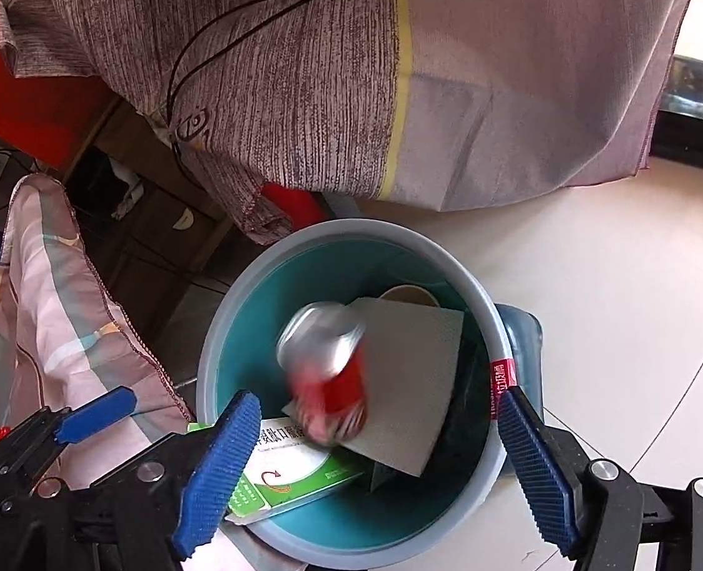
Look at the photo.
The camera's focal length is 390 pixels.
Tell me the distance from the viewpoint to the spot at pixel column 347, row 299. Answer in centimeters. 35.4 cm
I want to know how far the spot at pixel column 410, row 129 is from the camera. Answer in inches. 11.9 in
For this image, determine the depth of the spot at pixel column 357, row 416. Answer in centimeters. 28.7 cm
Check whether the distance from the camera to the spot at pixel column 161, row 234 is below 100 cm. yes
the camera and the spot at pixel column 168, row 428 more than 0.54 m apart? no
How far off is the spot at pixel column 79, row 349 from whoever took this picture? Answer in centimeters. 27.5 cm
